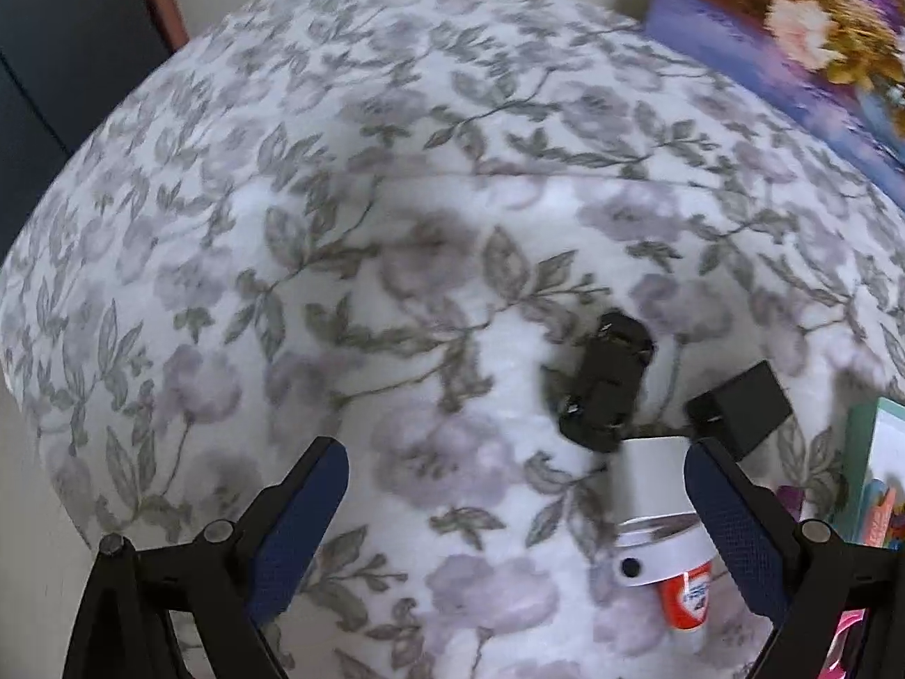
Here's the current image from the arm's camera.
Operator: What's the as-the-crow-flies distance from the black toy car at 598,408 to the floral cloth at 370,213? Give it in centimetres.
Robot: I get 17.9 cm.
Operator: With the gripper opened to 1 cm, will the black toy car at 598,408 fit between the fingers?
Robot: no
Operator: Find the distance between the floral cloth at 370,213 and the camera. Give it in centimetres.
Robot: Approximately 25.3 cm.
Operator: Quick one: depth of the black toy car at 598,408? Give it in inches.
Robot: The black toy car at 598,408 sits about 7.7 in away.
